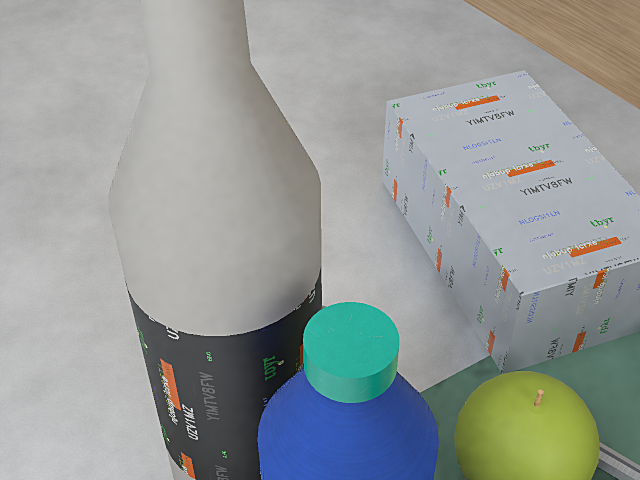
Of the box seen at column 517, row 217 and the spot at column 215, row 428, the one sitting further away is the box seen at column 517, row 217.
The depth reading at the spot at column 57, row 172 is 60.3 cm.
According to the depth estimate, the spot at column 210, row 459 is 37.4 cm from the camera.
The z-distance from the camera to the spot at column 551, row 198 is 48.3 cm.
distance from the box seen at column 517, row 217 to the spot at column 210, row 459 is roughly 21.1 cm
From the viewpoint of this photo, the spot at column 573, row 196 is 48.4 cm away.
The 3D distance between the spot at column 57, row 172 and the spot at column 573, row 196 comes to 34.4 cm.
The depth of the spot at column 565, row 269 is 44.5 cm.
